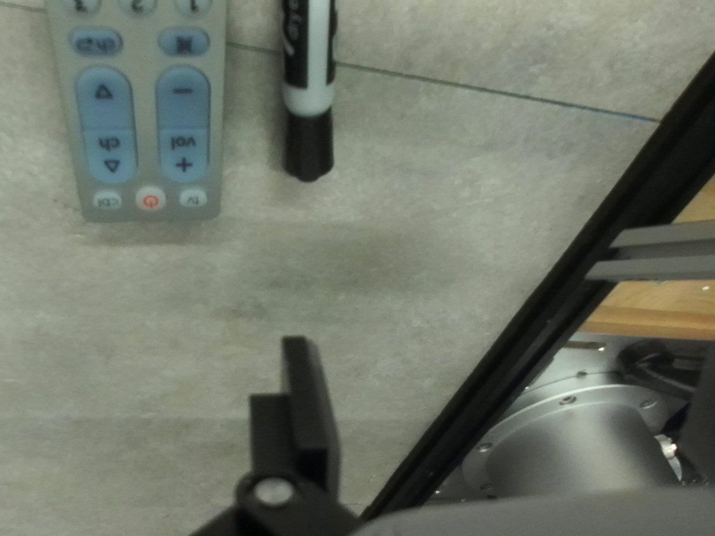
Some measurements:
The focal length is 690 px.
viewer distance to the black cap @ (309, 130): 22.1 centimeters.
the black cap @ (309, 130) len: 2.2 centimeters.
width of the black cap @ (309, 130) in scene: 1.6 centimeters.
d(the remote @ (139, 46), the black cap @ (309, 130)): 6.1 centimeters.
